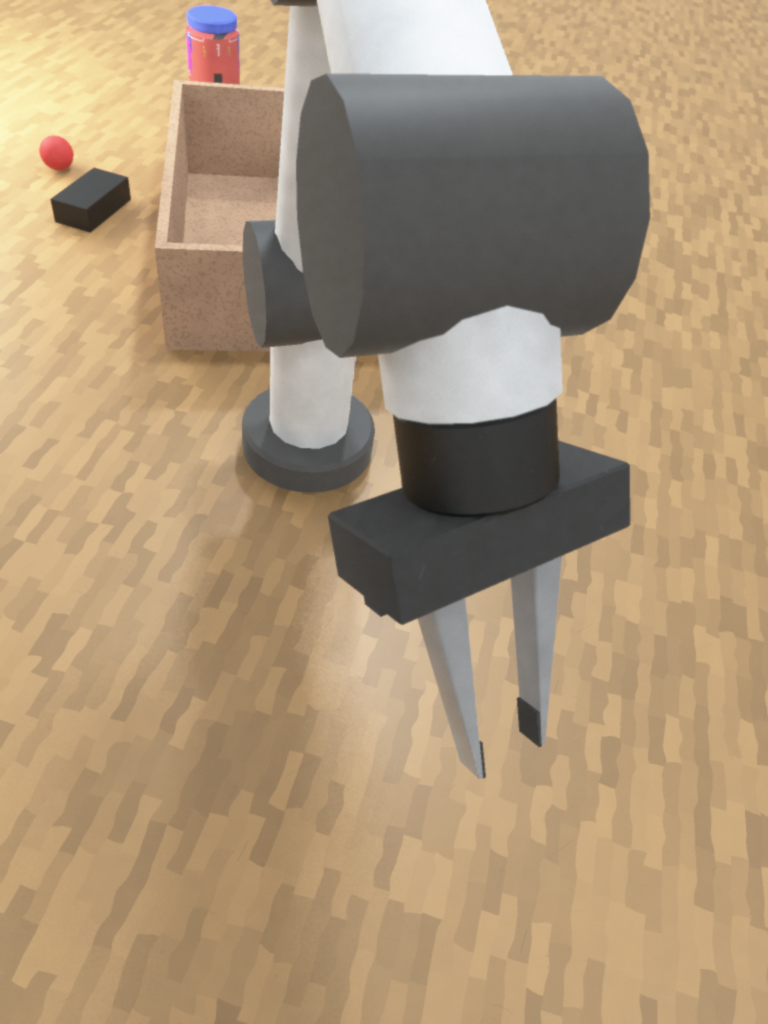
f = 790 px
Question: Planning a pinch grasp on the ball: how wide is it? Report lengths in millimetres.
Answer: 42 millimeters.

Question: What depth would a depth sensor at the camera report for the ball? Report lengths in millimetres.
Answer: 1029 millimeters.

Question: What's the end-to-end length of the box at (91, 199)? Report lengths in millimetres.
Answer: 104 millimeters.

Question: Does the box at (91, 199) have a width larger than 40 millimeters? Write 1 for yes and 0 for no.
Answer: 1

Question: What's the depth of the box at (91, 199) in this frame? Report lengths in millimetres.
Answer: 962 millimeters.

